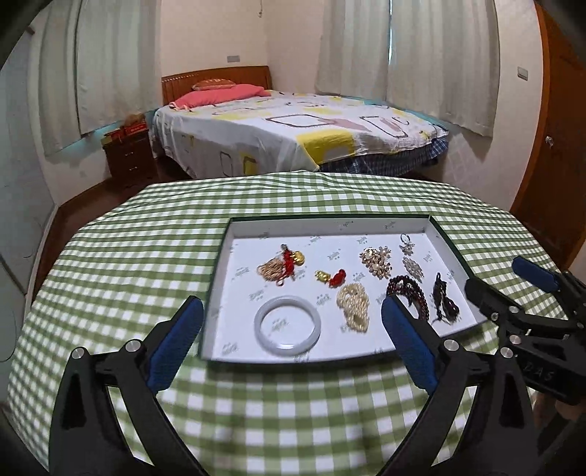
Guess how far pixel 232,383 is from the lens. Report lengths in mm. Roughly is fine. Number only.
174
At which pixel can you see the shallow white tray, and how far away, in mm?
331,227, 336 millimetres
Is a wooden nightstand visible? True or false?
True
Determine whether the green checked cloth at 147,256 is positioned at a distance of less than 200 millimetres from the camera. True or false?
False
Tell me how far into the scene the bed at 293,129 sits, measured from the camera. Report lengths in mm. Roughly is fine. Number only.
622
